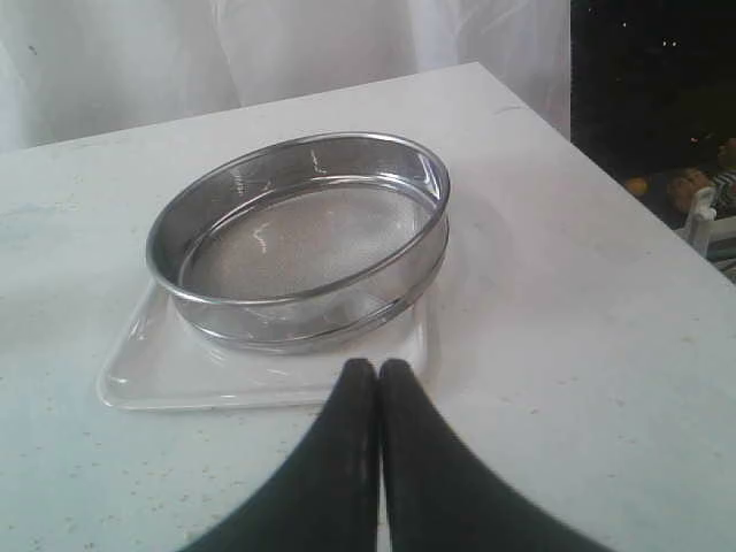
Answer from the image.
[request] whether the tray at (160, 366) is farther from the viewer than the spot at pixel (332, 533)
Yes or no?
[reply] Yes.
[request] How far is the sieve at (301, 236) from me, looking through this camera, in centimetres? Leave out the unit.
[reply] 45
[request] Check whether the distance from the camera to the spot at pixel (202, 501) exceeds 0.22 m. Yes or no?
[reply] Yes.
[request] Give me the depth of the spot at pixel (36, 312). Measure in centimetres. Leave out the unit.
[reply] 42
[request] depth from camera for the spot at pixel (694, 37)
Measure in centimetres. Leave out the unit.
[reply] 171
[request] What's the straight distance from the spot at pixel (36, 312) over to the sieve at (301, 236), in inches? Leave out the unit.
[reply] 8
